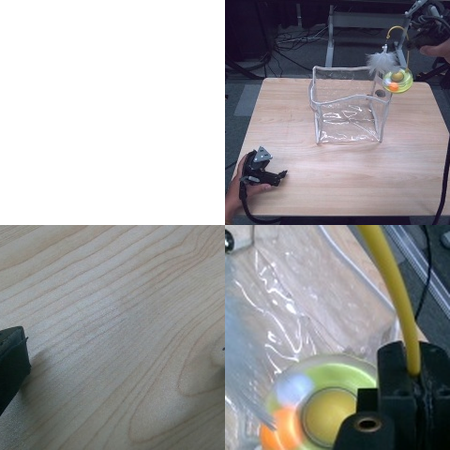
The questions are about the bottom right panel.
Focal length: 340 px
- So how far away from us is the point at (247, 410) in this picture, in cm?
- That's 44.5 cm.
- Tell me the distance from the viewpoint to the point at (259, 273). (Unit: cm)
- Close to 50.7 cm.
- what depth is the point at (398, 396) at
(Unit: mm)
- Somewhere near 78 mm.
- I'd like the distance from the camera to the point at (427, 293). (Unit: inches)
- Estimated at 56.0 in.
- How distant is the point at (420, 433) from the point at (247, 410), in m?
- Just about 0.395 m.
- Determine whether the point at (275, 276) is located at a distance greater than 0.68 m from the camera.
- No
